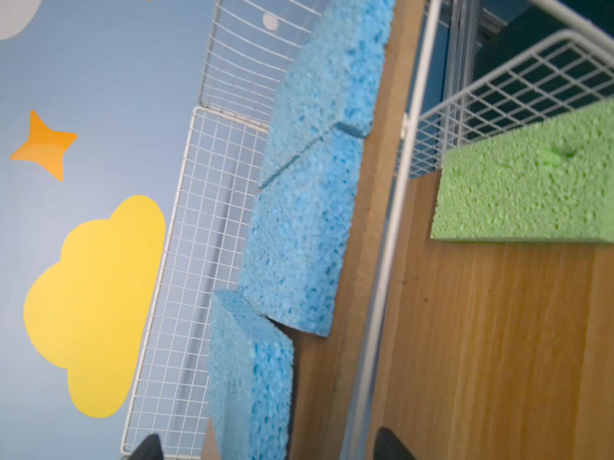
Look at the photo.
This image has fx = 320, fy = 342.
Treated as a south-up map, would the light blue sponge @ <250, 348> lie to the south of the green sponge @ <539, 184>?
no
If the camera's view of one object were obstructed by the other after lining them up, which would be getting obstructed, the green sponge @ <539, 184> or the light blue sponge @ <250, 348>?
the green sponge
If your eyes travel down the frame, which of the green sponge @ <539, 184> or the light blue sponge @ <250, 348> is the final one they meet?
the light blue sponge
Which way should the green sponge @ <539, 184> slide to reach the farther side edge of the photo, left or right?
left
If the image were rotated 180 degrees, which side would the green sponge @ <539, 184> be on, right or left?
left
